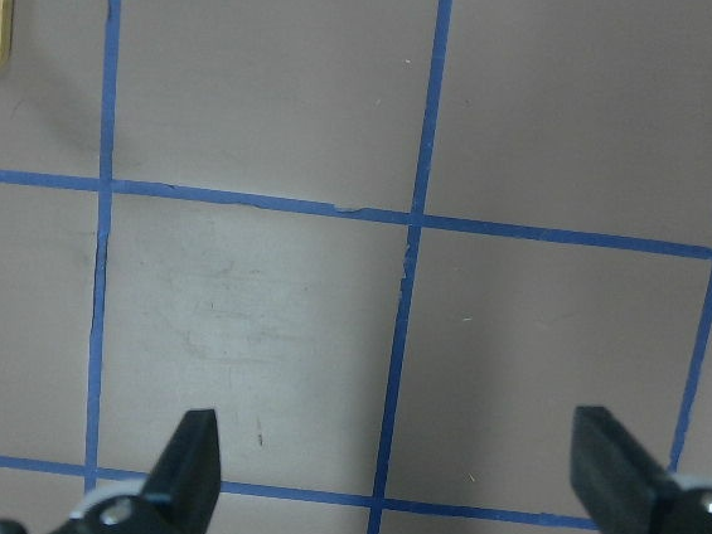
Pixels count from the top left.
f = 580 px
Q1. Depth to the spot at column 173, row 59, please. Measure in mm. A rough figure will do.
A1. The image puts the spot at column 173, row 59 at a depth of 440 mm.

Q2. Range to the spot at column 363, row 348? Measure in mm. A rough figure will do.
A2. From the lens, the spot at column 363, row 348 is about 466 mm away.

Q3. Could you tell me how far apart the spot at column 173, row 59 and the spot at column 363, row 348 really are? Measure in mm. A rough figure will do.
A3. distance from the spot at column 173, row 59 to the spot at column 363, row 348 is roughly 264 mm

